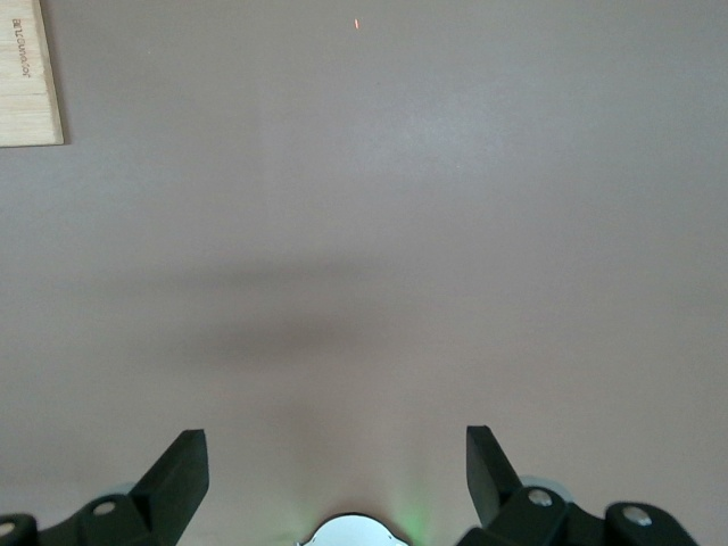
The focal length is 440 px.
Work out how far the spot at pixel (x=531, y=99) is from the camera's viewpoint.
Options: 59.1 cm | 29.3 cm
59.1 cm
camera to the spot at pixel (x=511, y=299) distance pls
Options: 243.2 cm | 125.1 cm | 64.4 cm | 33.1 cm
64.4 cm
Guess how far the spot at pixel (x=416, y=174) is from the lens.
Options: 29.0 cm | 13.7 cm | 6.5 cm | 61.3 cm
61.3 cm
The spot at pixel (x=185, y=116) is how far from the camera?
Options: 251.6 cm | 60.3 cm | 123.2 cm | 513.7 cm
60.3 cm
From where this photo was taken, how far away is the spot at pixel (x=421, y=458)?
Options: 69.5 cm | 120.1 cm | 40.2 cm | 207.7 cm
69.5 cm
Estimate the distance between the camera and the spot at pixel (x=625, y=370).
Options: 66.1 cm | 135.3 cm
66.1 cm
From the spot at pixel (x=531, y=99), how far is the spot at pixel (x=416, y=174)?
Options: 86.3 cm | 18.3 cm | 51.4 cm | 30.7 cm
18.3 cm
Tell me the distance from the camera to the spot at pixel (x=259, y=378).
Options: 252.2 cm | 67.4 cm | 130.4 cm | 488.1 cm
67.4 cm
